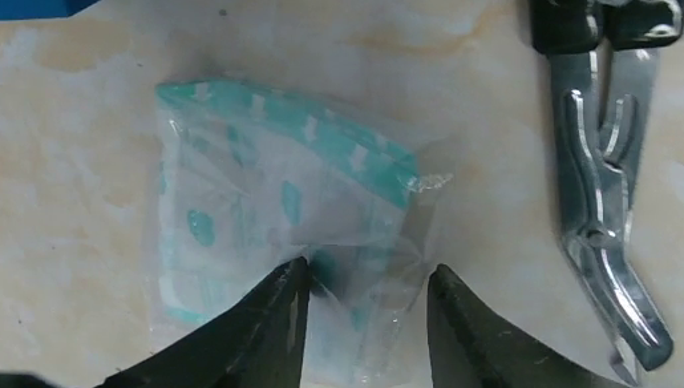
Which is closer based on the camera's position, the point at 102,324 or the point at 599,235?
the point at 599,235

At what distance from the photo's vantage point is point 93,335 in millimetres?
221

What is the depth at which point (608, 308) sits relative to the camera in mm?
139

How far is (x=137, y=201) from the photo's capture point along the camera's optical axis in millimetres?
169

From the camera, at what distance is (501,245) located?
0.140m

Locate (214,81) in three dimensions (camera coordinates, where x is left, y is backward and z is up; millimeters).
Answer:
(29, -133, 26)

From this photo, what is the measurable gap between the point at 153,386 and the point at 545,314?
0.111m

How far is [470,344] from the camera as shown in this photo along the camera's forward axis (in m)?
0.090

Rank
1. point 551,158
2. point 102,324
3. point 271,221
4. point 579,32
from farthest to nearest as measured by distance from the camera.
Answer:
point 102,324 > point 271,221 > point 551,158 > point 579,32

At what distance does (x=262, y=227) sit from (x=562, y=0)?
0.087 metres

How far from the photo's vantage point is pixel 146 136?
0.152m

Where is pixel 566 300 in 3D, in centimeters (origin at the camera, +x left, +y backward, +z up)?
(-5.8, -14.5, -2.8)

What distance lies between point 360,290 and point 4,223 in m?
0.129

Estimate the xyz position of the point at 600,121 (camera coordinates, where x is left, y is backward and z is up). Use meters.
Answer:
(-0.052, -0.113, 0.014)

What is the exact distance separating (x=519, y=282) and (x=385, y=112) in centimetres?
5.7

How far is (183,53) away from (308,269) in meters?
0.060

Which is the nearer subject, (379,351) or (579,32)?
(579,32)

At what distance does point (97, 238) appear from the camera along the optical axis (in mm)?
184

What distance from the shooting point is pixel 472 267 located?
0.485 feet

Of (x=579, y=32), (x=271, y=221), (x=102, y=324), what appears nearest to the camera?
(x=579, y=32)

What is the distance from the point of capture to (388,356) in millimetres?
162

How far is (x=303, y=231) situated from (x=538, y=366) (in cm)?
7.3

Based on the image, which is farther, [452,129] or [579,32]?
[452,129]
